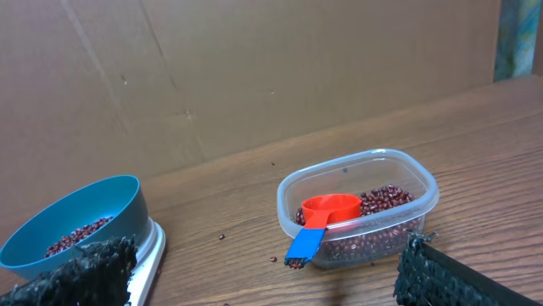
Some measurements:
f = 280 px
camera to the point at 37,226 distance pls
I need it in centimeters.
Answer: About 37.7 cm
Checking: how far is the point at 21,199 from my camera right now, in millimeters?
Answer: About 675 mm
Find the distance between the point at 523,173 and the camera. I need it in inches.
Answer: About 13.4 in
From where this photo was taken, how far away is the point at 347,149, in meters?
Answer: About 0.514 m
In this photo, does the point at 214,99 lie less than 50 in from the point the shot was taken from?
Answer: Yes
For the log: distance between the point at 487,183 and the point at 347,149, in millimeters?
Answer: About 219 mm
